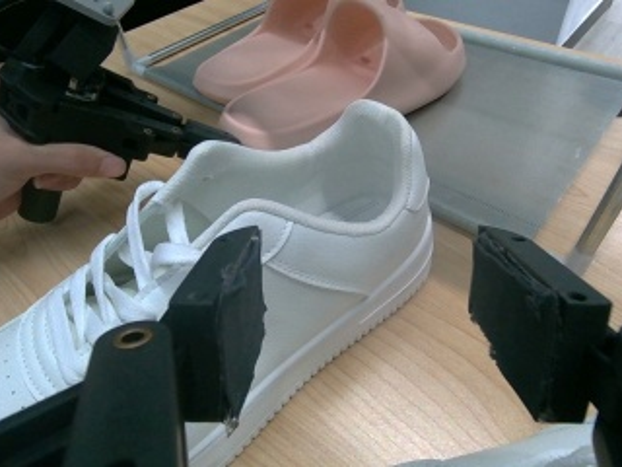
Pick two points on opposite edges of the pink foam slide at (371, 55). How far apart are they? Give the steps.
Actual size ≈ 19.8 cm
Endpoints: (238, 95), (456, 31)
Size in the image = √((456 - 238)² + (95 - 31)²) = 227 px
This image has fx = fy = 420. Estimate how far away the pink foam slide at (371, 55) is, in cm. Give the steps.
Distance = focal length × actual size / size in the image = 420 × 19.8 / 227 = 36.6 cm
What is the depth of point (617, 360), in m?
0.06
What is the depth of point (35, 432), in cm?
6.2
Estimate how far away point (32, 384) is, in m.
0.16
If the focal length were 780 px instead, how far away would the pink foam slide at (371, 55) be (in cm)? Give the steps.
Distance = focal length × actual size / size in the image = 780 × 19.8 / 227 = 68.0 cm
